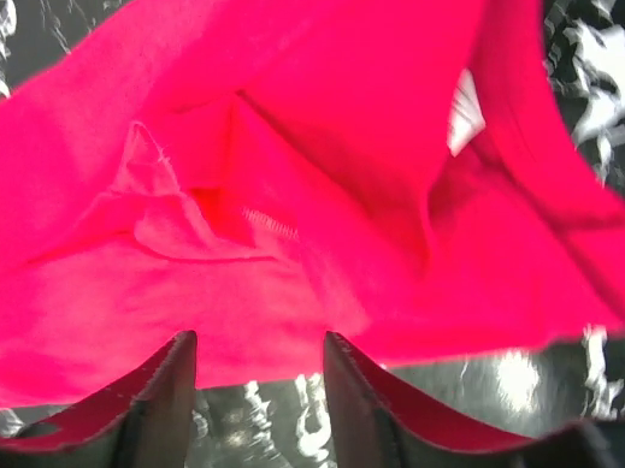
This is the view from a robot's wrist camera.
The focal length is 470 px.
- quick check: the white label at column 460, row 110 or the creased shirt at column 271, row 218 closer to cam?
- The white label
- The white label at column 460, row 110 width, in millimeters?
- About 13 mm
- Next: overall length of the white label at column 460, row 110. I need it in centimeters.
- About 3.2 cm
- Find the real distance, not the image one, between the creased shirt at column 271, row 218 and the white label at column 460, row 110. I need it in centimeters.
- About 9.9 cm
